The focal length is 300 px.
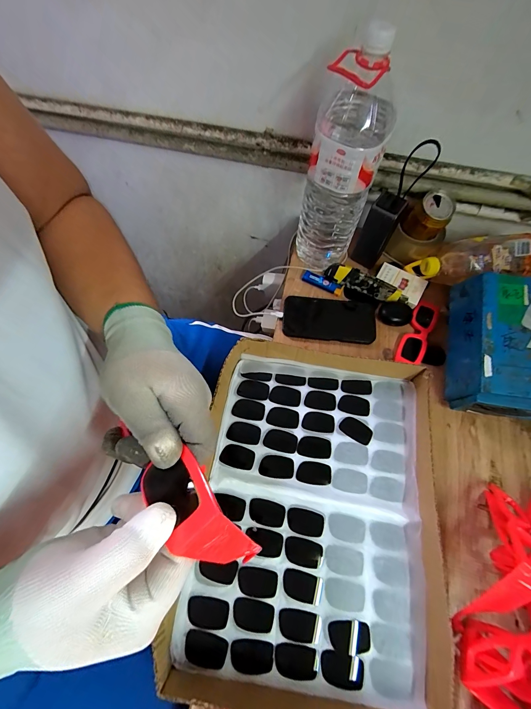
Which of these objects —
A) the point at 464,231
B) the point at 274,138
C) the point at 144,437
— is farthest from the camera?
the point at 464,231

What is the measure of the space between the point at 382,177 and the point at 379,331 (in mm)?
281

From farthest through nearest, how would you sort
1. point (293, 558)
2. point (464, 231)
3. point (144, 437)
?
point (464, 231)
point (293, 558)
point (144, 437)

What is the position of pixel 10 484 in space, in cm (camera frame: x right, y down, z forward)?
(-19.4, 9.9, 22.9)

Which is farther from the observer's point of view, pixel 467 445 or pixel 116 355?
pixel 467 445

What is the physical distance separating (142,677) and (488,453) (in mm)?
572

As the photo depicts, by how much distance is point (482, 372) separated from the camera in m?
0.421

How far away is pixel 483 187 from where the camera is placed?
1.753ft

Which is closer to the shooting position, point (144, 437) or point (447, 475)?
point (144, 437)

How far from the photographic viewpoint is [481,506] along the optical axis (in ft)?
1.434

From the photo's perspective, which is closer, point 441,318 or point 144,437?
point 144,437

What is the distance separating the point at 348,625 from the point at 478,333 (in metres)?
0.422

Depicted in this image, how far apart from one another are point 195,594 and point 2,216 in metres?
0.436

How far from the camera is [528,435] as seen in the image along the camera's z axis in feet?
1.583

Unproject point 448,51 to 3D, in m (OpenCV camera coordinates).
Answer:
(0.217, -0.358, 0.355)

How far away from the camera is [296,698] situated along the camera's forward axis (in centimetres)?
32.0

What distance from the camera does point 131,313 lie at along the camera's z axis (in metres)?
0.255

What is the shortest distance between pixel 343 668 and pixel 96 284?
0.500 metres

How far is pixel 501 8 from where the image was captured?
0.244m

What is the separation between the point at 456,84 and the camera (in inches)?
15.91

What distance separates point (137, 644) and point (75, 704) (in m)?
0.332

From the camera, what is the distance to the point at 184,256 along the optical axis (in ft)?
2.969

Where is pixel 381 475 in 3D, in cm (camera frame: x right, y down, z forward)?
(16.8, 17.6, 43.7)
